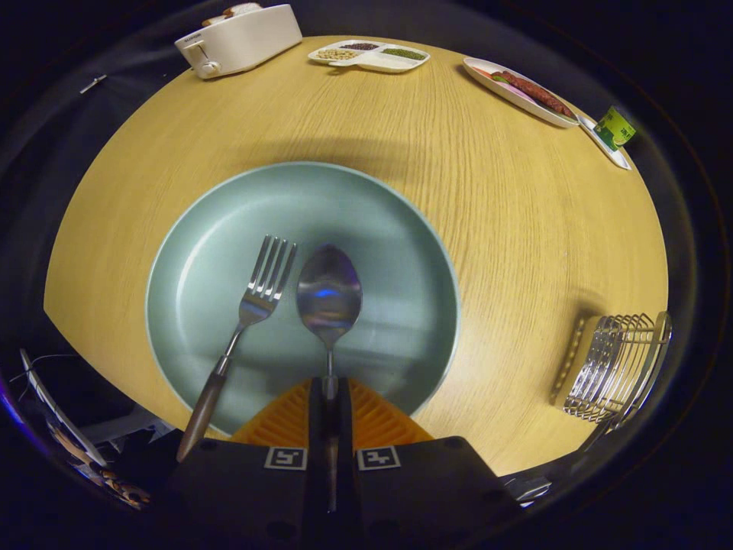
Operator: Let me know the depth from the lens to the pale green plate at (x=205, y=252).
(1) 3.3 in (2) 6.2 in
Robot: 2
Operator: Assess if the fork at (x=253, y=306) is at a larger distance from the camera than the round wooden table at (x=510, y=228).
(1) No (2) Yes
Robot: 1
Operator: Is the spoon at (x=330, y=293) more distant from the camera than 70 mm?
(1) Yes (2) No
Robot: 1
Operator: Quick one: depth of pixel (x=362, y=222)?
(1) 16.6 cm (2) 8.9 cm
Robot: 1
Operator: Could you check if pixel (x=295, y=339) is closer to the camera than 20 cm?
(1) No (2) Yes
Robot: 2
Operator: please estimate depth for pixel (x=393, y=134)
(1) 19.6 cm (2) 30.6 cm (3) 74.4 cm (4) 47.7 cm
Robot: 1
